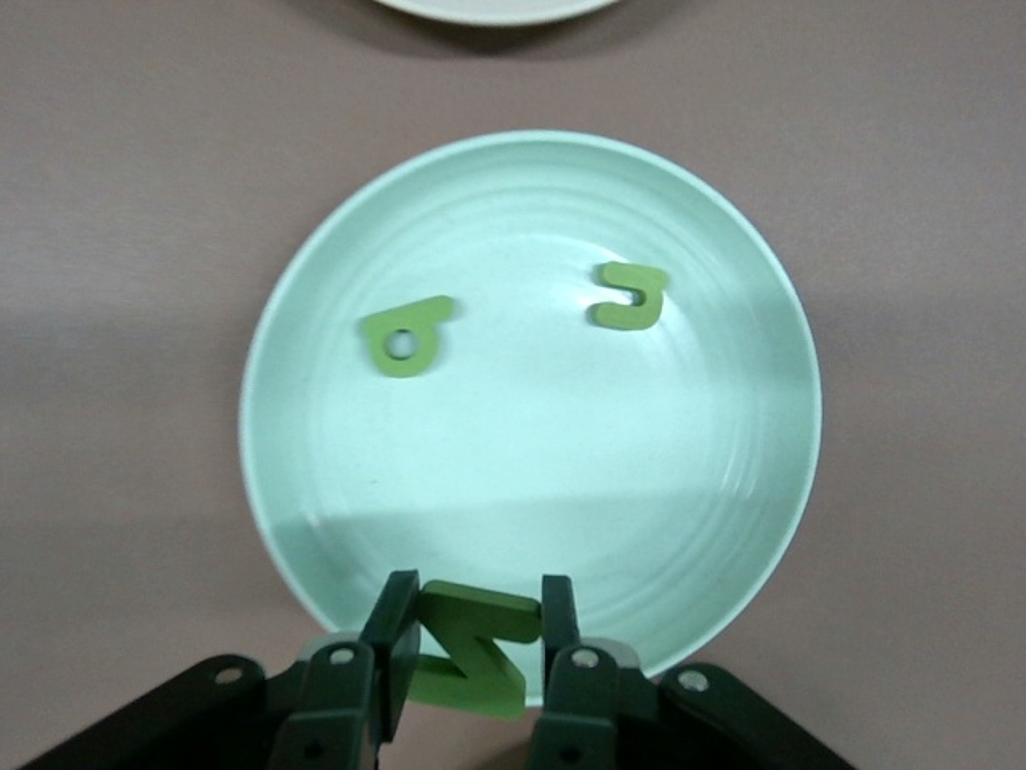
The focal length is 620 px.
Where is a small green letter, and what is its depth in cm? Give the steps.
Location: (401, 336)
Endpoints: (404, 305), (423, 370)
Size in pixels = sqrt((423 - 404)^2 + (370 - 305)^2) = 68 px
True size ≈ 2.4 cm
Distance from the camera = focal length * true size / size in pixels = 620 * 2.4 / 68 = 21.9 cm
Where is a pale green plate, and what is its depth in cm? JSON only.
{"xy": [635, 464], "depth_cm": 24.0}
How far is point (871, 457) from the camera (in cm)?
25.5
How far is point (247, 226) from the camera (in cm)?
21.7
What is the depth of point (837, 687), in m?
0.270
